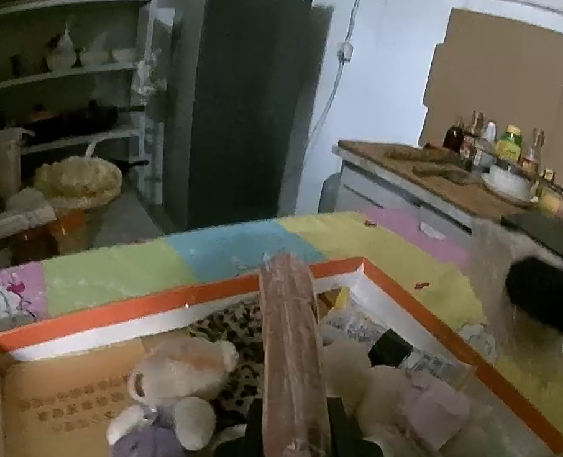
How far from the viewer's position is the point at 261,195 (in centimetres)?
223.4

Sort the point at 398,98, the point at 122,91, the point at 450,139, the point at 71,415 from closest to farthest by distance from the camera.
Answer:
the point at 71,415 < the point at 450,139 < the point at 398,98 < the point at 122,91

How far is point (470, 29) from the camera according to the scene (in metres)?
1.26

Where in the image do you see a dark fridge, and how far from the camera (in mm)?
[242, 94], 1827 mm

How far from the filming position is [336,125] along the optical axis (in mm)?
2009

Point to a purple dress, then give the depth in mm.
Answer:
(151, 455), 126 mm

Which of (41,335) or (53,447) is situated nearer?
(53,447)

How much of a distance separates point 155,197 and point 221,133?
61.9 cm

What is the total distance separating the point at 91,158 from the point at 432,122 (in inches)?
51.18

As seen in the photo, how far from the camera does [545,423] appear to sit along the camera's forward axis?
0.565 feet

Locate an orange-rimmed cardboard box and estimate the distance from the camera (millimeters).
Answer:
[178,308], 244 millimeters

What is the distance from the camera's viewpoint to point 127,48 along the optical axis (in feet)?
5.78

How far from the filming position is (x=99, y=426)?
170 mm

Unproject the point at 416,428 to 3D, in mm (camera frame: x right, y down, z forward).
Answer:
(59, 84, 140)

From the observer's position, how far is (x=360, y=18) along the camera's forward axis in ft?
5.69

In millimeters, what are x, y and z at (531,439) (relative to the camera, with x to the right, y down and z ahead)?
(159, 124, 174)

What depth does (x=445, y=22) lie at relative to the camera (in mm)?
1357

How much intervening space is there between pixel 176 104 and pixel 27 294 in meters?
1.79

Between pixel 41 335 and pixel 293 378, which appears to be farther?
pixel 41 335

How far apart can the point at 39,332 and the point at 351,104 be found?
1.91 m
